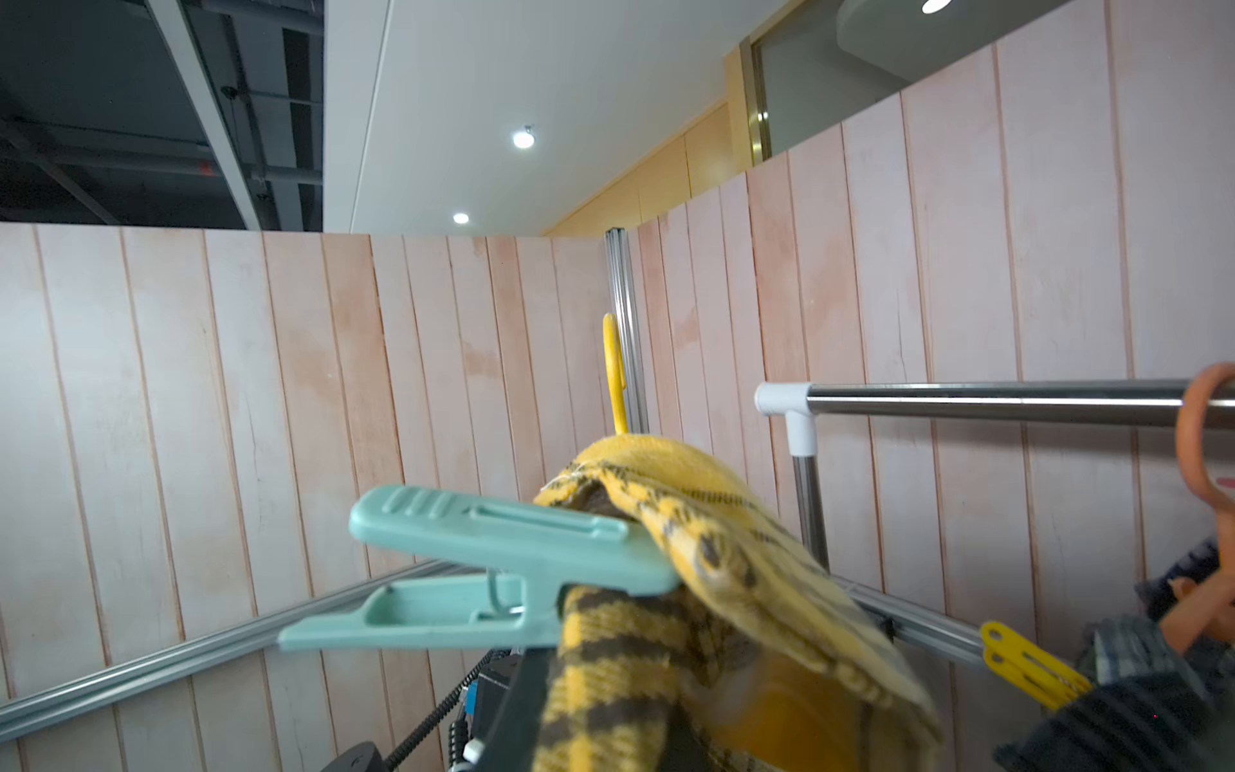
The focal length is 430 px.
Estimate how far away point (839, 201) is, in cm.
54.6
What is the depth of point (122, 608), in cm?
52.7
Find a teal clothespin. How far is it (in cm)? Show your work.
Location: (559, 548)
Edge pixels: (478, 496), (479, 647)
Apparent size = sqrt((479 - 478)^2 + (647 - 496)^2) = 151 px
Actual size ≈ 2.6 cm
Distance from the camera = focal length * actual size / apparent size = 430 * 2.6 / 151 = 7.4 cm
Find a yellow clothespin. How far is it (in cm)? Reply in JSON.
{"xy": [1014, 657], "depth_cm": 19.8}
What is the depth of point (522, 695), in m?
0.070
